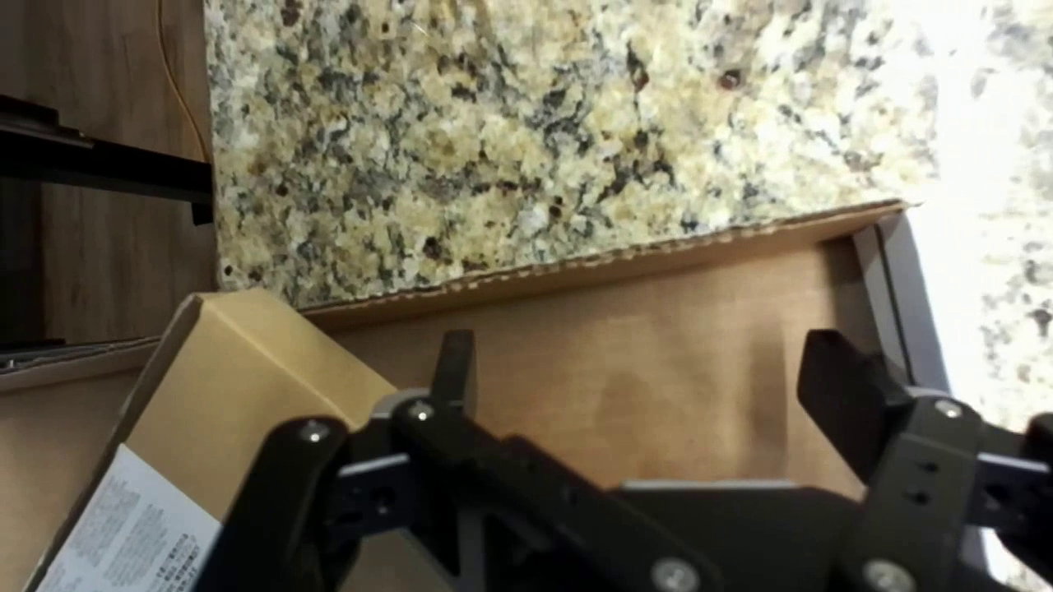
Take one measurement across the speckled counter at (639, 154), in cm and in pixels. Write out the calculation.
Real span ≈ 25.3 cm
Opposite edges: (213, 154), (936, 154)
Span in pixels = 936 - 213 = 723 px
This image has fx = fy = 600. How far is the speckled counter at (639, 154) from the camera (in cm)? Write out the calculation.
Depth = focal length × real span / span in pixels = 600 × 25.3 / 723 = 21.0 cm
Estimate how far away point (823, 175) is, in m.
0.180
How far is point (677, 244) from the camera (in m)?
0.175
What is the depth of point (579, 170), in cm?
20.0
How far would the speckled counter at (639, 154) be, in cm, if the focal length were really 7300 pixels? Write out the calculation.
Depth = focal length × real span / span in pixels = 7300 × 25.3 / 723 = 255.4 cm
